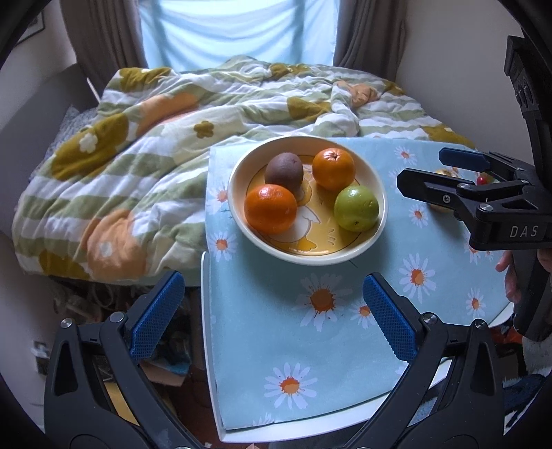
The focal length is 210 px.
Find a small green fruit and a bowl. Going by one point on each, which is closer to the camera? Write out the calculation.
Small green fruit: at (355, 208), depth ≈ 21.7 cm
Bowl: at (315, 240), depth ≈ 24.3 cm
Compare the depths: 21.7 < 24.3
Closer: small green fruit
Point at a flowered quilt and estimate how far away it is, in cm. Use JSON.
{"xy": [114, 208], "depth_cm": 48.8}
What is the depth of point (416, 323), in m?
0.061
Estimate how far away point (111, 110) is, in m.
0.629
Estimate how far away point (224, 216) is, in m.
0.268
